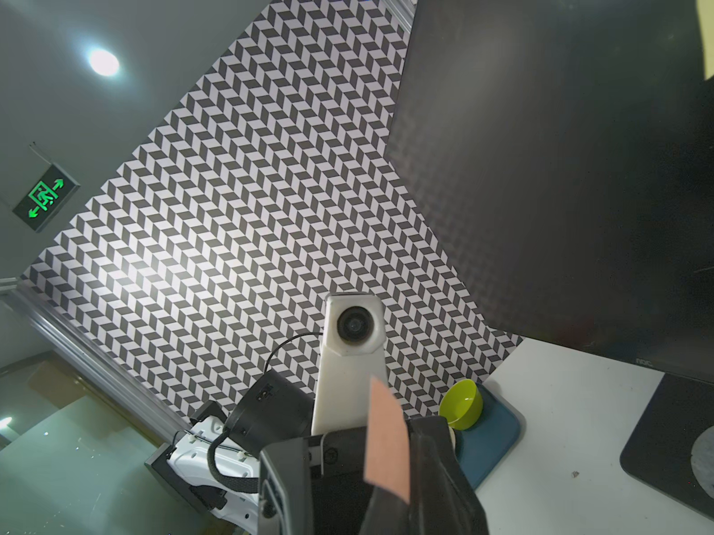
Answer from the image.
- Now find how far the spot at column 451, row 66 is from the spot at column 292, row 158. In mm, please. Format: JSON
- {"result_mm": 520}
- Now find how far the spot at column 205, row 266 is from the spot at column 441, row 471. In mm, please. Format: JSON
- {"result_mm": 760}
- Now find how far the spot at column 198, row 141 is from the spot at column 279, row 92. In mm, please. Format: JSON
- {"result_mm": 209}
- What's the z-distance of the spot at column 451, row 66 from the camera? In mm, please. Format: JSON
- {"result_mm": 255}
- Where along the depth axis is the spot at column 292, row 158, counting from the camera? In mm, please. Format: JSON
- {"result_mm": 718}
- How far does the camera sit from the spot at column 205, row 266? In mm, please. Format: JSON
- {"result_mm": 734}
